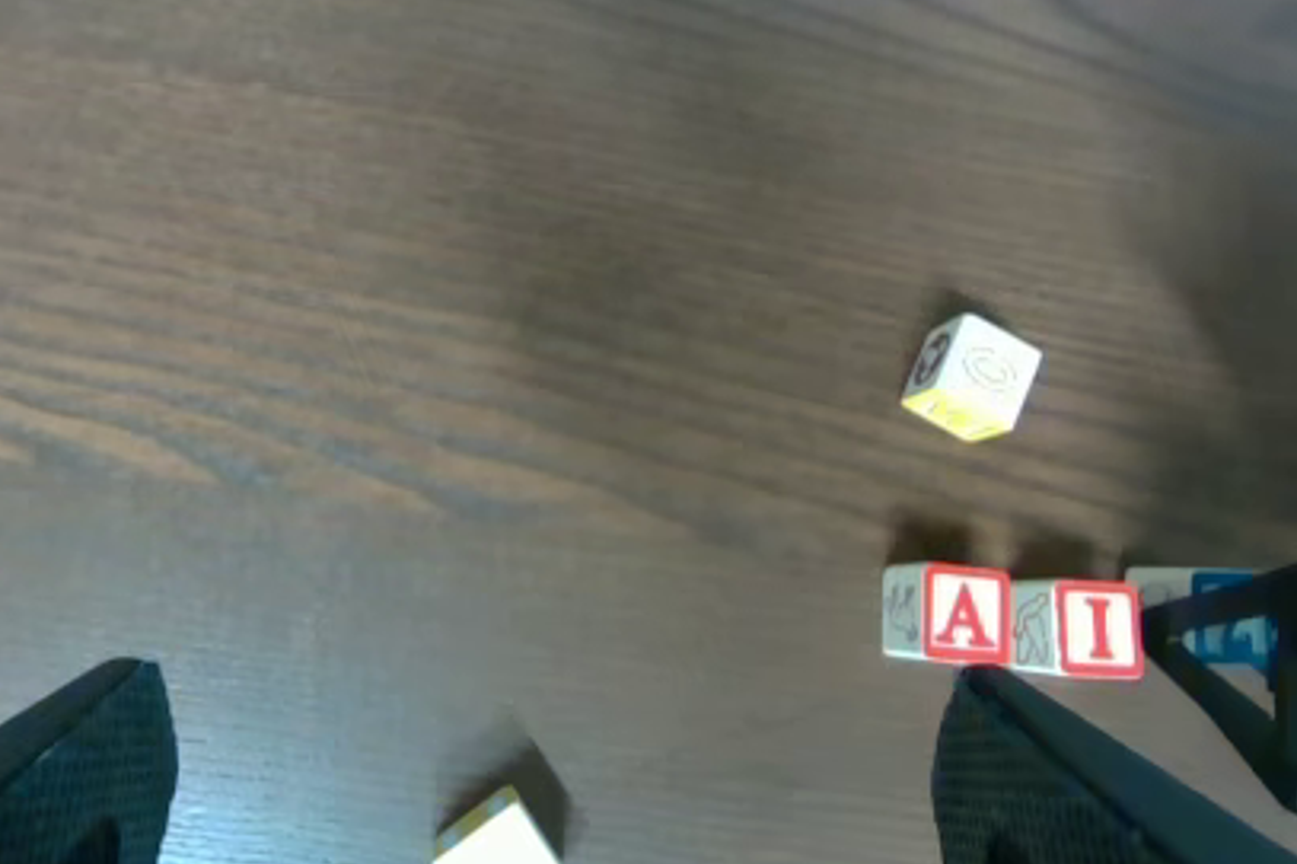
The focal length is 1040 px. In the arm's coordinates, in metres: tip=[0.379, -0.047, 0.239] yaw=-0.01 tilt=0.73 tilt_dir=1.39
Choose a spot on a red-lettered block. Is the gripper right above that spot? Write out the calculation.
Red-lettered block: pixel (944, 616)
Spot straight below the gripper: (430, 654)
Error right in the picture ≈ 0.160 m
Error up in the picture ≈ 0.013 m
Picture right, in the arm's axes = (cos(yaw), sin(yaw)) = (cos(-0.01), sin(-0.01)) = (1.000, -0.010)
Picture up, in the arm's axes = (-sin(yaw), cos(yaw)) = (0.010, 1.000)
Move = error right · picture right + error up · picture up = 0.160 · (1.000, -0.010) + 0.013 · (0.010, 1.000) = (0.160, 0.011) m
Goal = tip + move = (0.379, -0.047) + (0.160, 0.011) = (0.539, -0.036) m
Length of the move = √(0.160² + 0.011²) = 0.160 m
Lined up (within 0.02 m)? 0.160 ≥ 0.02, so no
